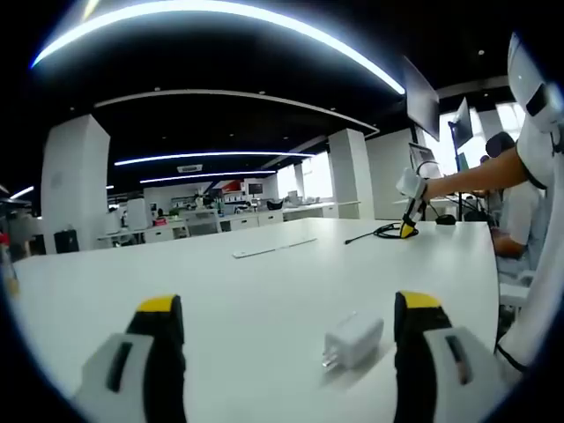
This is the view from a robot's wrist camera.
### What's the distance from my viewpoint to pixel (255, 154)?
The estimated depth of pixel (255, 154) from the camera is 215.7 inches.

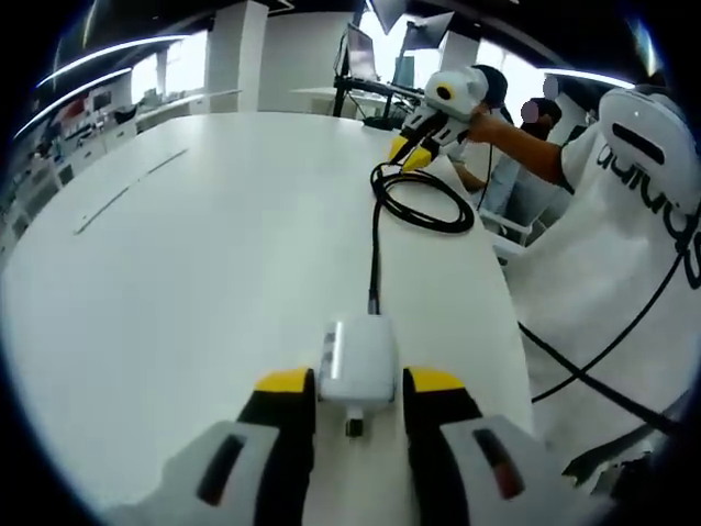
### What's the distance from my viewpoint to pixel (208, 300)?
The estimated depth of pixel (208, 300) from the camera is 5.8 inches.

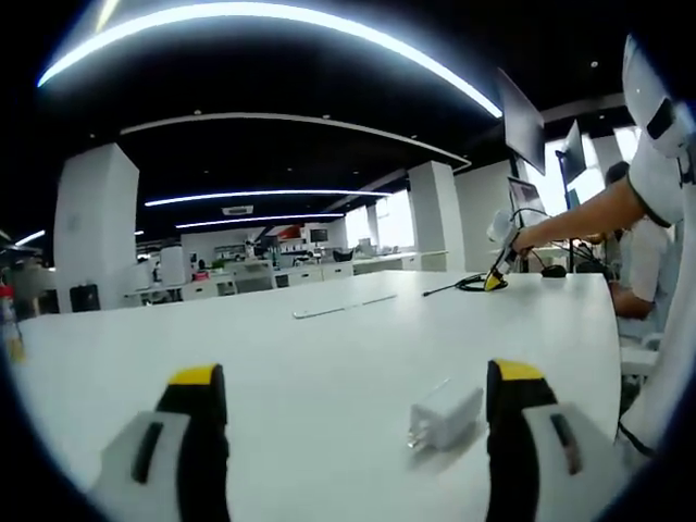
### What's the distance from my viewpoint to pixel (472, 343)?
The estimated depth of pixel (472, 343) from the camera is 10.5 inches.

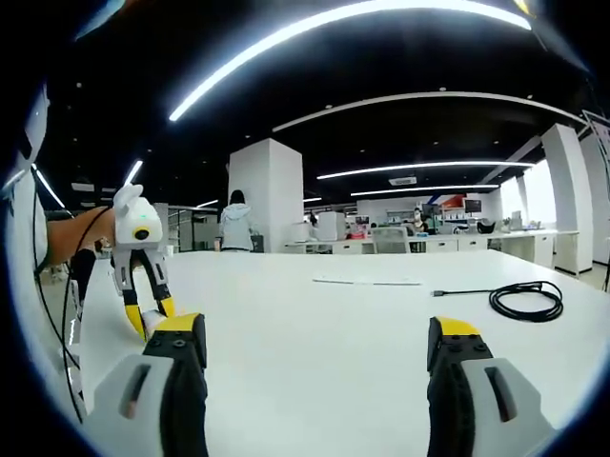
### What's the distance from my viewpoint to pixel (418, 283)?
The estimated depth of pixel (418, 283) from the camera is 17.0 inches.

